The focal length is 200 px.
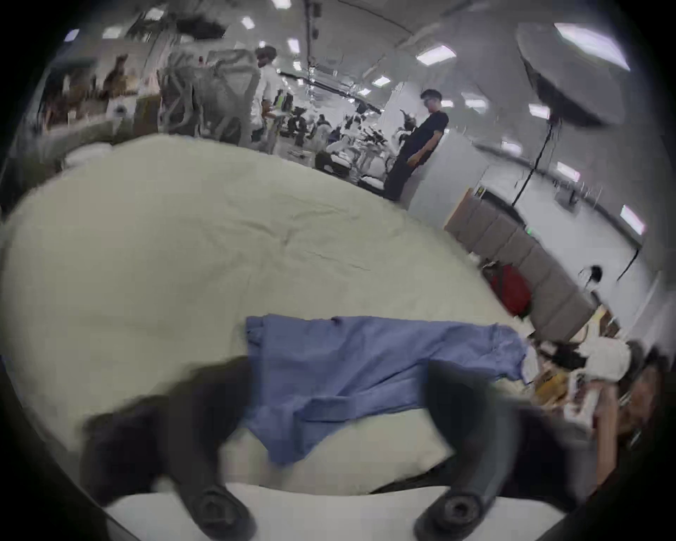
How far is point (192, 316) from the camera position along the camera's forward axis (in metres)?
0.173

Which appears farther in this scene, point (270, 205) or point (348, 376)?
point (270, 205)

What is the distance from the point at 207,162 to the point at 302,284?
1.889 feet

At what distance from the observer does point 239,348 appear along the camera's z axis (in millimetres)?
177

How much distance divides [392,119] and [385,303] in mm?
6258

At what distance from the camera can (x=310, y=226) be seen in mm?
446

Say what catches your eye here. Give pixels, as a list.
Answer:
- shirt (365, 362)

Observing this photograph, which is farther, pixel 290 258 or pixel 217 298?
pixel 290 258

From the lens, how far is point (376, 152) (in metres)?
3.332

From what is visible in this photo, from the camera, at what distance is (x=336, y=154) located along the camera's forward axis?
3520mm

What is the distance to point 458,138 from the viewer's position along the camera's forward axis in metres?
2.443

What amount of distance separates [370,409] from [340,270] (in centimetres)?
24.1

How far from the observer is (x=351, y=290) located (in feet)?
1.098

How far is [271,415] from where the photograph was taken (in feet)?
0.454

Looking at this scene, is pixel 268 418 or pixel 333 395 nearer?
pixel 268 418

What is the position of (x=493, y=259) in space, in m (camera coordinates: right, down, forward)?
(0.880, -0.066, 0.919)

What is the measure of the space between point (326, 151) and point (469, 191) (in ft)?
9.896

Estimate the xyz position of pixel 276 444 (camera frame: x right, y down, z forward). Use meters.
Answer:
(-0.052, 0.144, 0.121)
